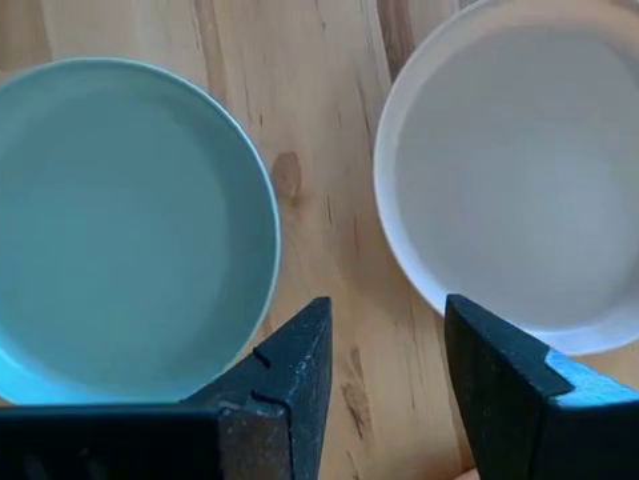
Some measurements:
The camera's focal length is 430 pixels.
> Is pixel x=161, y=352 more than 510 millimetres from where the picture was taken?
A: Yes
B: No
B
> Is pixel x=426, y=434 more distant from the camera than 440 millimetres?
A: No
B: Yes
A
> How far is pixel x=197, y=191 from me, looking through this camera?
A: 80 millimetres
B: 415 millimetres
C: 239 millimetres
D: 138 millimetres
C
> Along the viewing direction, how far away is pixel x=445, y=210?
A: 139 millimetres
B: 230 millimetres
B
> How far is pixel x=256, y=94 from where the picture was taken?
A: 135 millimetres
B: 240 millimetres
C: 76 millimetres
B
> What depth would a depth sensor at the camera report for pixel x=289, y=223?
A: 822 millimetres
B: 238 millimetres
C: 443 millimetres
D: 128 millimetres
B
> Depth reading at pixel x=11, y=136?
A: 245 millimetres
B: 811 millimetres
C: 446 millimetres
A
